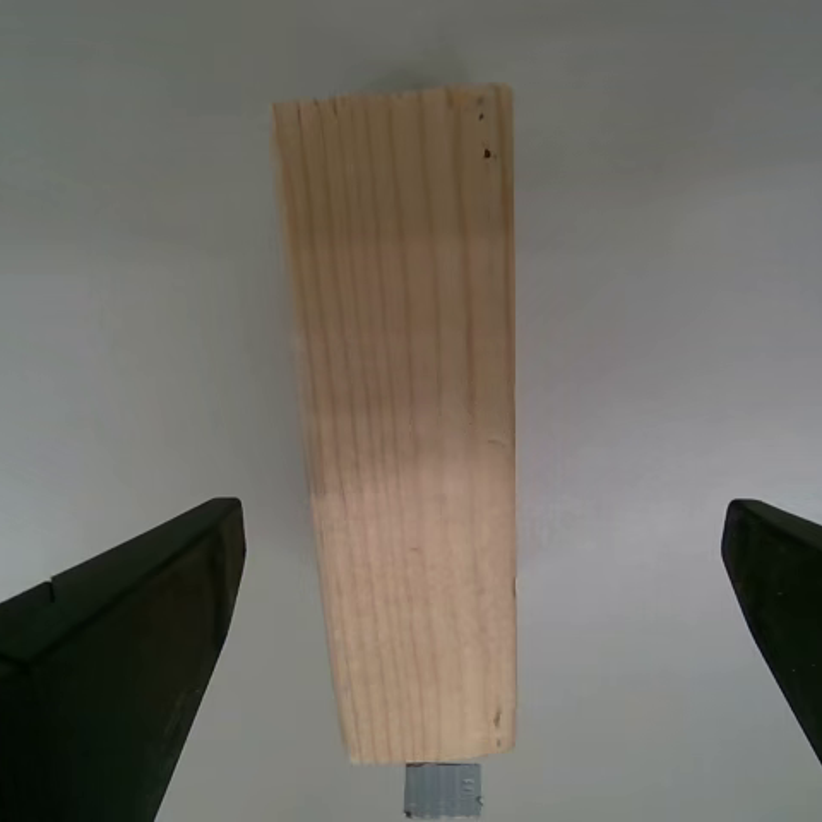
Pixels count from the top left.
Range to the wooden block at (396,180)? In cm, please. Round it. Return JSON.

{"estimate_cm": 10}

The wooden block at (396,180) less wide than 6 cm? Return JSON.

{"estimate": true}

